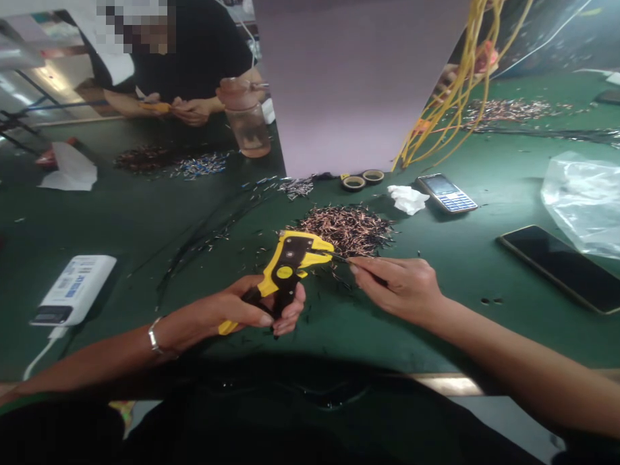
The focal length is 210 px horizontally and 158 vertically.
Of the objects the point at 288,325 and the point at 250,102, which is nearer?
the point at 288,325

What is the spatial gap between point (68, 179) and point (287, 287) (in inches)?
26.99

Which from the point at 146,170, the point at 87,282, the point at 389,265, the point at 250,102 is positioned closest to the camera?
the point at 389,265

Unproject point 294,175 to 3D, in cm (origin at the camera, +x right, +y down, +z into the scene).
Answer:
(-3.6, -16.8, 47.4)

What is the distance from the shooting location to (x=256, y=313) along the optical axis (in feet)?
0.718

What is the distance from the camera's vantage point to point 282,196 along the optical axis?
456 millimetres

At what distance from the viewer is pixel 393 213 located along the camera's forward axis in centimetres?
42.3

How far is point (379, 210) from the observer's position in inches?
16.76

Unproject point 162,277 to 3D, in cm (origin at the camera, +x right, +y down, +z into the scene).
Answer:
(-26.6, 10.8, 36.3)

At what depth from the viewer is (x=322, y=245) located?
25.0 centimetres

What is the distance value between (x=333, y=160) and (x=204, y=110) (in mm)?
438

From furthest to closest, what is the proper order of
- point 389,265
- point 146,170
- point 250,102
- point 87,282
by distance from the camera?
point 146,170 > point 250,102 > point 87,282 > point 389,265

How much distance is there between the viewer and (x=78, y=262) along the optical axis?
0.352 metres

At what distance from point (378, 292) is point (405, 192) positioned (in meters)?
0.290

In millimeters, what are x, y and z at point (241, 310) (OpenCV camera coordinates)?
(-70, 105, 213)

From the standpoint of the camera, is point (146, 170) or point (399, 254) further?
point (146, 170)

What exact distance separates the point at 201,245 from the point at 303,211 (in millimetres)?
217

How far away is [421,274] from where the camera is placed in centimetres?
21.5

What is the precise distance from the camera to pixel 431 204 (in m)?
0.423

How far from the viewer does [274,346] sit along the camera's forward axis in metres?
0.292

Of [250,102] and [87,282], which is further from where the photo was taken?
[250,102]

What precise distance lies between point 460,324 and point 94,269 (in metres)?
0.544

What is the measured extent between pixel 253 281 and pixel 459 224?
0.387 m
